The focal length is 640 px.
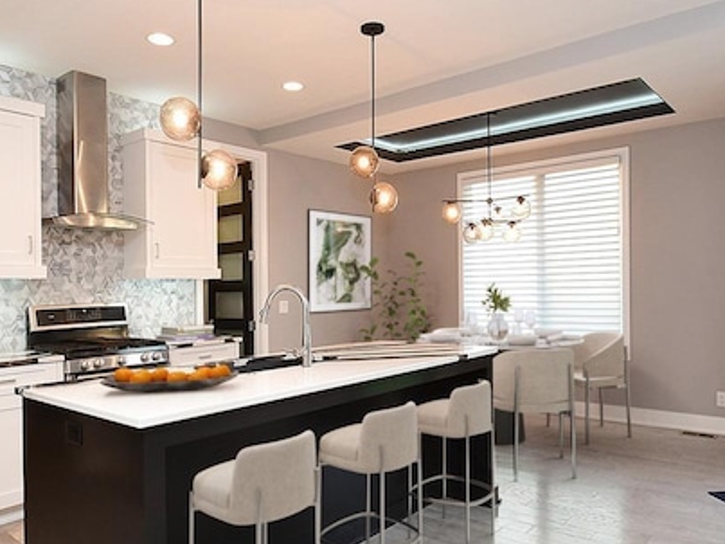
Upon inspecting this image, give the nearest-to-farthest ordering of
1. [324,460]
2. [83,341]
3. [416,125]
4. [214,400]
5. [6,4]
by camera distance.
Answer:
1. [214,400]
2. [324,460]
3. [6,4]
4. [83,341]
5. [416,125]

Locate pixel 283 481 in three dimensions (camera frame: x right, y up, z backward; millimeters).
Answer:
(-267, -708, -2106)

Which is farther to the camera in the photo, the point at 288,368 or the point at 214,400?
the point at 288,368

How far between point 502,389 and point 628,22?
2.36 meters

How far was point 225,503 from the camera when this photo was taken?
203cm

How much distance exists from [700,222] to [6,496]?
5.55 m

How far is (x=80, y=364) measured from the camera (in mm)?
3868

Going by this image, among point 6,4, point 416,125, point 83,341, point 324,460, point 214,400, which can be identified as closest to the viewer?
point 214,400

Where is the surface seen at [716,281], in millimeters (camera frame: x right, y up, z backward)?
(2991, -91, -5405)

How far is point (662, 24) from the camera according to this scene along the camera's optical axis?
3699 mm

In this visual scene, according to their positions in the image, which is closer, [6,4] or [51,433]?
[51,433]

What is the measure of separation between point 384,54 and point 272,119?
176 centimetres

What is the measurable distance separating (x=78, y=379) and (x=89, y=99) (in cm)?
194

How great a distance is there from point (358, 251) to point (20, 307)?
367cm

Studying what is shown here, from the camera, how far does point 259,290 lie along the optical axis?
594 cm

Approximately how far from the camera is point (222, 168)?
314cm

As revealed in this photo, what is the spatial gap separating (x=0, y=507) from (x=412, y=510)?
2336 millimetres

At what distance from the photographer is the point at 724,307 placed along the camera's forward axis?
537 centimetres

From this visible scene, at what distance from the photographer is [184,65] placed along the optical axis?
14.2 ft

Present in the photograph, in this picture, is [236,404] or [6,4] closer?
[236,404]

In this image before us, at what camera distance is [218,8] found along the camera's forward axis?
348 cm

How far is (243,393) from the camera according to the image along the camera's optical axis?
2.27 metres

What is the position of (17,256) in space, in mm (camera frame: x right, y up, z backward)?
(-2142, 90, -3930)
